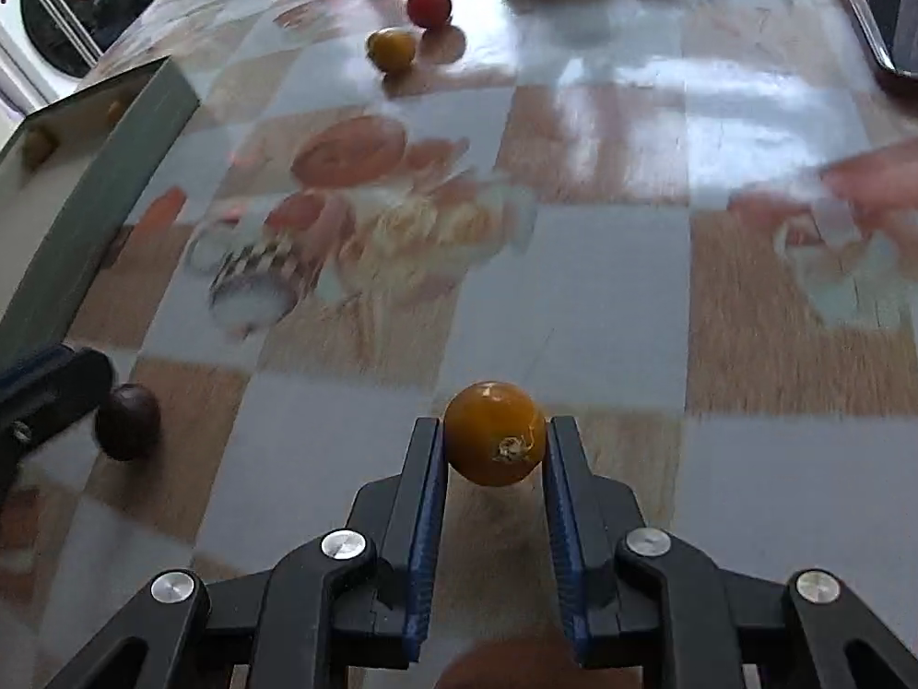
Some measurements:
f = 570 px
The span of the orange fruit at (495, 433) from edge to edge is 2.0 cm.
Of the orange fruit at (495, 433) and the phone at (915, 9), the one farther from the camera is the phone.
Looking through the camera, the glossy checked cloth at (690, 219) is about 16.1 cm away.
